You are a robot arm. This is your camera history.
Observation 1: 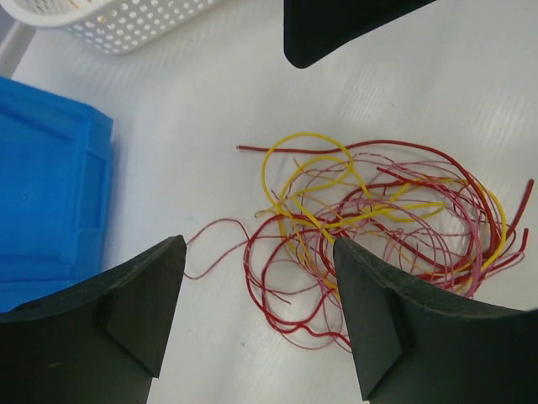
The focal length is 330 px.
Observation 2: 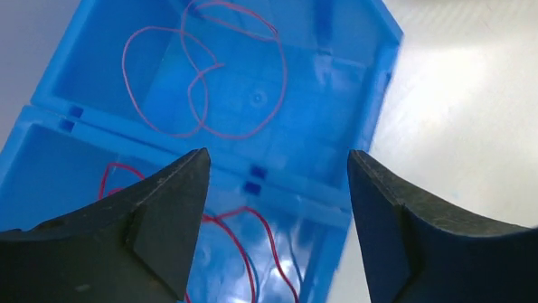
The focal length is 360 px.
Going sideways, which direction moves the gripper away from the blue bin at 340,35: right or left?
left
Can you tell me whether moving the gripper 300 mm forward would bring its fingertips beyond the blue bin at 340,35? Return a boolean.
true
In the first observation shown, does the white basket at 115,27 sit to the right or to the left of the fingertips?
left
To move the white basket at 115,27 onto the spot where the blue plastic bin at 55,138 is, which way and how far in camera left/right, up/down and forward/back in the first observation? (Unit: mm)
left 83 mm, then down 93 mm, then forward 43 mm
